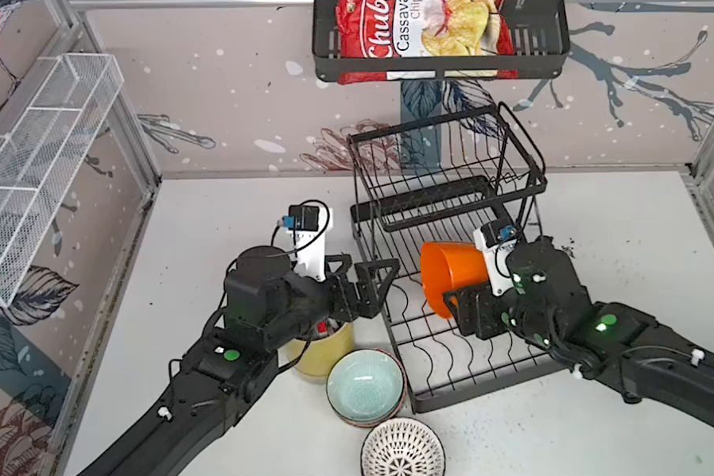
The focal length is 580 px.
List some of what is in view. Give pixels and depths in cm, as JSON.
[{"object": "white red patterned bowl", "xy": [397, 455], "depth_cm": 81.7}]
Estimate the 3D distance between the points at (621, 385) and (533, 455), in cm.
34.0
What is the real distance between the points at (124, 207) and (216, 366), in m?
0.733
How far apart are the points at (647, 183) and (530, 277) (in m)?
0.712
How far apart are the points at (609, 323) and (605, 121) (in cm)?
70.5
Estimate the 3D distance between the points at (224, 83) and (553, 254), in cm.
76.7
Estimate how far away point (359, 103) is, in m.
1.153
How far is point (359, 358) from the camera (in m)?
0.886
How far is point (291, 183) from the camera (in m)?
1.247
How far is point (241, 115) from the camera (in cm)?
117.1
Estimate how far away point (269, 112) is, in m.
1.160
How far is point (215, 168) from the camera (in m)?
1.264
